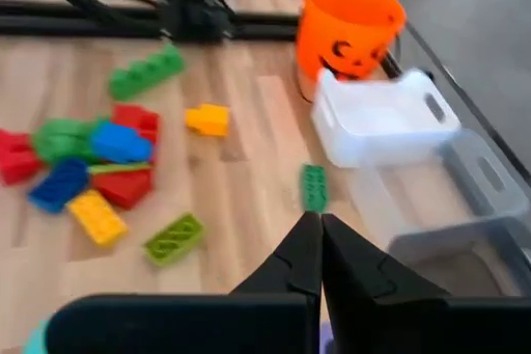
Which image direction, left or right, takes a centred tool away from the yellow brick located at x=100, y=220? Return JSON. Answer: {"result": "right"}
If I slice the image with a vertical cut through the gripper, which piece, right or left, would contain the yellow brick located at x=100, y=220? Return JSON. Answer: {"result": "left"}
